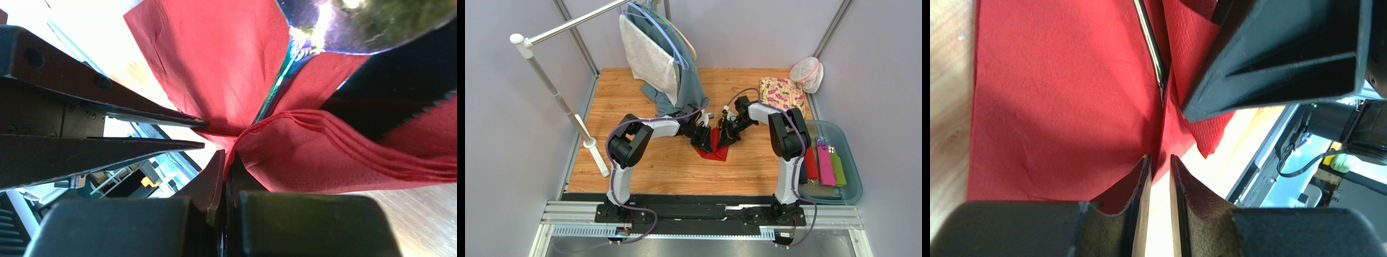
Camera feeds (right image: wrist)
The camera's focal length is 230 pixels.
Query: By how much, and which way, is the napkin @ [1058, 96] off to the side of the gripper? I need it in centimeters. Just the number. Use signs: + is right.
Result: -4.4
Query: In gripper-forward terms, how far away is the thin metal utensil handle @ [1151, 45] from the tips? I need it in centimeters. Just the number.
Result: 3.2
